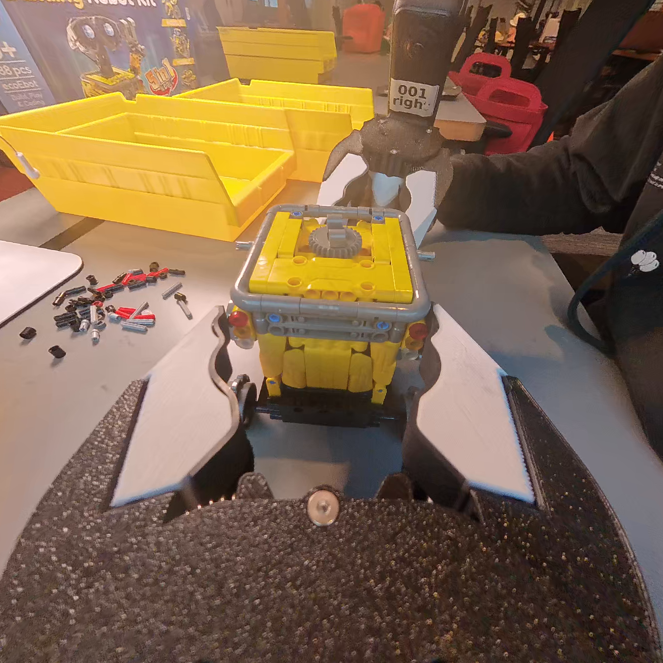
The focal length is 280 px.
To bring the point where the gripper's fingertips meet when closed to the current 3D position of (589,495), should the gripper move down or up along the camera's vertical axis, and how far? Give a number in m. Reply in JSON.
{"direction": "down", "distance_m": 0.049}

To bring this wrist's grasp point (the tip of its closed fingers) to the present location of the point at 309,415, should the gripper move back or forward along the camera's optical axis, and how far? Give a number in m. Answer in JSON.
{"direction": "forward", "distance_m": 0.026}

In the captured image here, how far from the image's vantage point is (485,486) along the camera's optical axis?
6.0 cm

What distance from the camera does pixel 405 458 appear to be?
8.0 centimetres

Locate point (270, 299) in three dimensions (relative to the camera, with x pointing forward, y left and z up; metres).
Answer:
(0.116, 0.025, 0.013)

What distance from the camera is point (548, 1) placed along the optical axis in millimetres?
3612

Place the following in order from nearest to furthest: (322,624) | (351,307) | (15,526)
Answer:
(322,624)
(351,307)
(15,526)

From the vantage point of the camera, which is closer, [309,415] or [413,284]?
[413,284]

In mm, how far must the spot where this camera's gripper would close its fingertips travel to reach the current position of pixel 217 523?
116

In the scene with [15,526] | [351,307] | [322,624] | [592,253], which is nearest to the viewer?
[322,624]

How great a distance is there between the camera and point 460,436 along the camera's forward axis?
7.0 cm

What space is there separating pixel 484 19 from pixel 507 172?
13.618 ft

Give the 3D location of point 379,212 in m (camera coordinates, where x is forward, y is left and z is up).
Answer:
(0.160, -0.028, 0.068)

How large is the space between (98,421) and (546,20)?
228.71 inches

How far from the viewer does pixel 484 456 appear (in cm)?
6.5

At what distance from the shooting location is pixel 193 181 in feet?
0.953

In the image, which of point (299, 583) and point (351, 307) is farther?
point (351, 307)

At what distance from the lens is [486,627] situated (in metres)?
0.039

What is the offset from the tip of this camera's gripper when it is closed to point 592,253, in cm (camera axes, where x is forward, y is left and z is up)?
(31.2, -43.7, 11.5)

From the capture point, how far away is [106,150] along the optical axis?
0.288 metres

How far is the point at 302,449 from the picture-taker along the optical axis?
18.4cm

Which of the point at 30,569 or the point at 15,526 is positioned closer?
the point at 30,569

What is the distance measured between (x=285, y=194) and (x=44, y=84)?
352mm

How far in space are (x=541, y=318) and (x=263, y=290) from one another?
0.918 feet

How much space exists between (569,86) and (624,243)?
902mm

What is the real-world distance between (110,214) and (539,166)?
1.749ft

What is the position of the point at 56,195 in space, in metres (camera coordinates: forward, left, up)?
(0.359, 0.355, 0.176)
